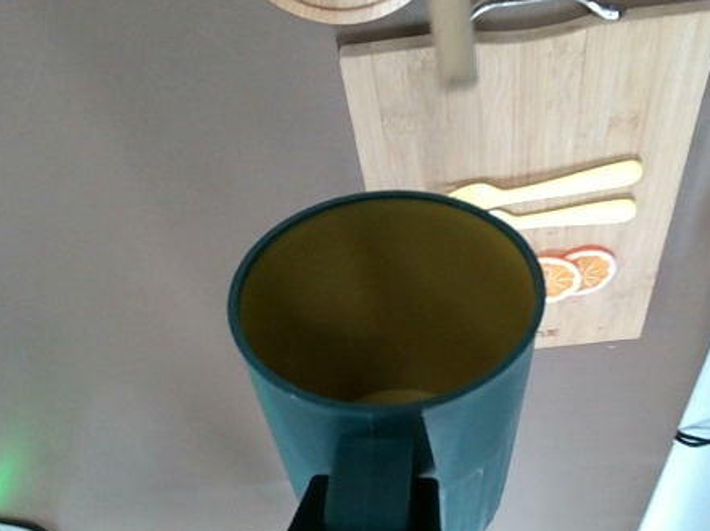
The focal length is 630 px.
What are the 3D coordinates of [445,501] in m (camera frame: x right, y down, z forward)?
(0.023, 0.061, 0.158)

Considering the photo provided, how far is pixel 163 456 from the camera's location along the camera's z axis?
2.635ft

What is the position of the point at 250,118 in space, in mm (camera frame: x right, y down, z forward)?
(-72, -102, 451)

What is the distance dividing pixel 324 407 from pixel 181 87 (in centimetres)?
35.2

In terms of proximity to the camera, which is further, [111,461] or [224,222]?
[111,461]

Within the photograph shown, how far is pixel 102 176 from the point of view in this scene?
490 millimetres

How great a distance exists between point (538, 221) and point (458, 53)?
15.6 cm

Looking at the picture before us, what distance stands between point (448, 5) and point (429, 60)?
1.33 inches

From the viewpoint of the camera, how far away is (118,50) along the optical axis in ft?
1.373

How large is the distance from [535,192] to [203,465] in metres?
0.585

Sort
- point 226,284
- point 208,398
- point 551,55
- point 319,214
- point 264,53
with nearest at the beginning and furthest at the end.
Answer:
1. point 319,214
2. point 551,55
3. point 264,53
4. point 226,284
5. point 208,398

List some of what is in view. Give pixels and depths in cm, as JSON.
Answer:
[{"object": "cup", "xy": [382, 327], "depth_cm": 20.9}]

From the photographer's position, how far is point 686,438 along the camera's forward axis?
764 mm

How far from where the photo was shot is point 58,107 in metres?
0.450

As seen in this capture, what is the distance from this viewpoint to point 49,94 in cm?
44.3

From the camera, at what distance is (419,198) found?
18.3 cm

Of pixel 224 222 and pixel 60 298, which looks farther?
pixel 60 298

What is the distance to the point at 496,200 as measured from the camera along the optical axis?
466 mm
